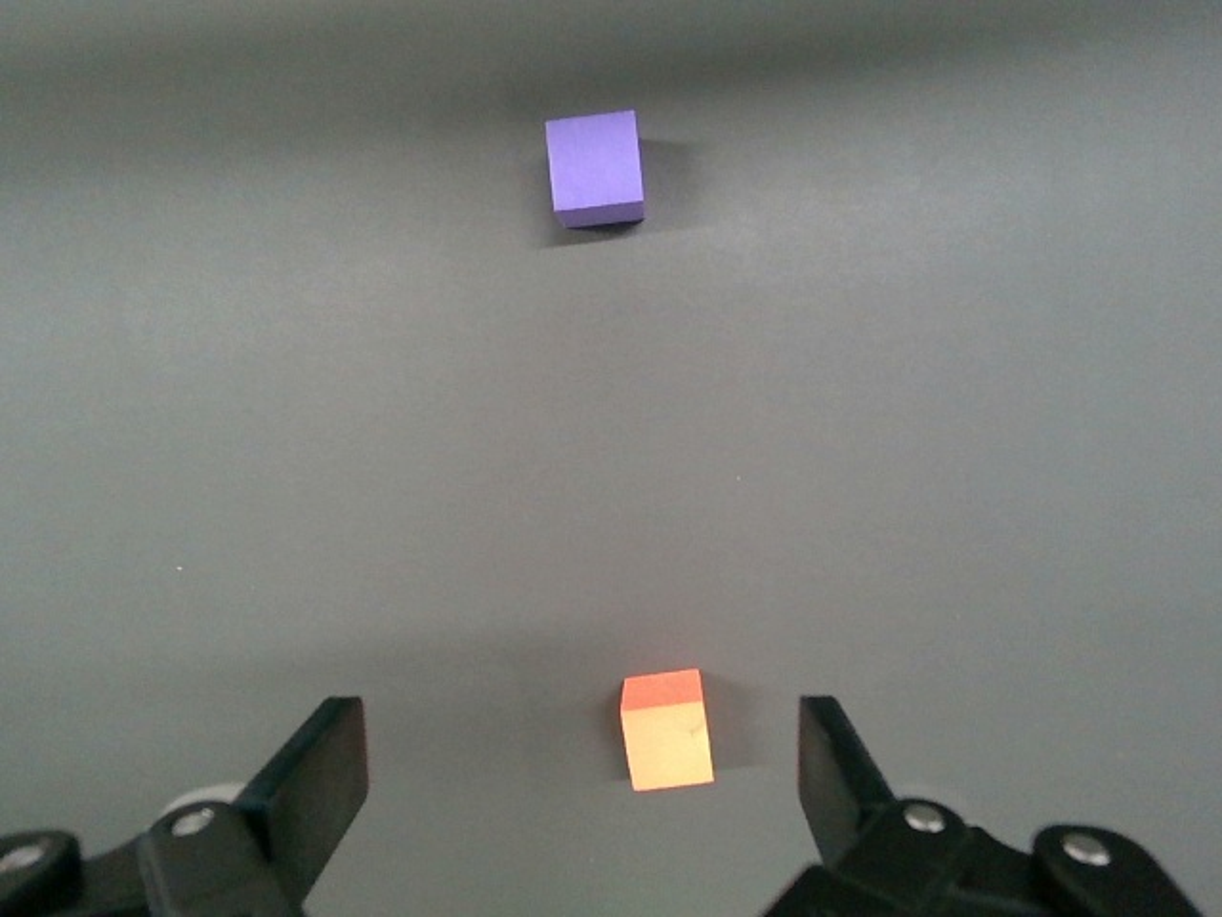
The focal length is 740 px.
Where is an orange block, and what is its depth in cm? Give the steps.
Location: (663, 721)
Opposite edges: (657, 675), (672, 785)
Apparent size = √((672 − 657)² + (785 − 675)²) = 111 px
True size ≈ 8.0 cm
Depth = focal length × true size / apparent size = 740 × 8.0 / 111 = 53.3 cm
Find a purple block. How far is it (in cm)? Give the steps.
Location: (592, 148)
Opposite edges: (549, 175), (641, 164)
Apparent size = √((641 − 549)² + (175 − 164)²) = 93 px
True size ≈ 6.2 cm
Depth = focal length × true size / apparent size = 740 × 6.2 / 93 = 49.3 cm
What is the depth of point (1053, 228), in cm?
53.6
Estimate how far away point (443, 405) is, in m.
0.579
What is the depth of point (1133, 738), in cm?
57.4
